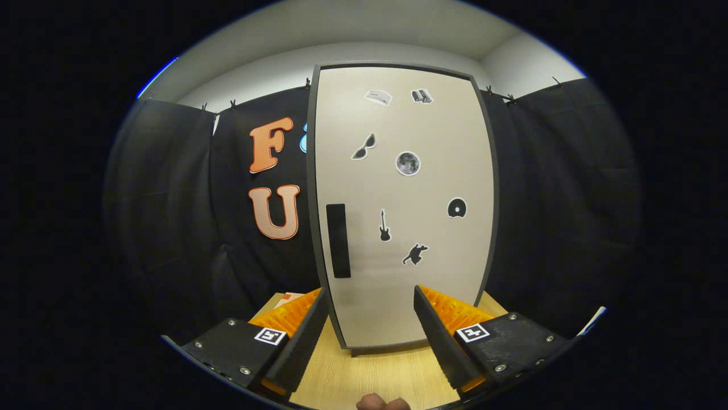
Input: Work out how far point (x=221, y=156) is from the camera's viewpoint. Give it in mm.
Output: 773
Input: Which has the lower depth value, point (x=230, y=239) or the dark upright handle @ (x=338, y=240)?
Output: dark upright handle @ (x=338, y=240)
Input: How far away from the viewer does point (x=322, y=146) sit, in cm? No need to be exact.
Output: 29
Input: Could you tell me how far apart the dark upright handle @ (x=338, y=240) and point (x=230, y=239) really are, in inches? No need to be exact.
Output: 35
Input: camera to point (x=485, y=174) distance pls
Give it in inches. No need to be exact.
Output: 12
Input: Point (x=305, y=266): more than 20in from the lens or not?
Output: yes
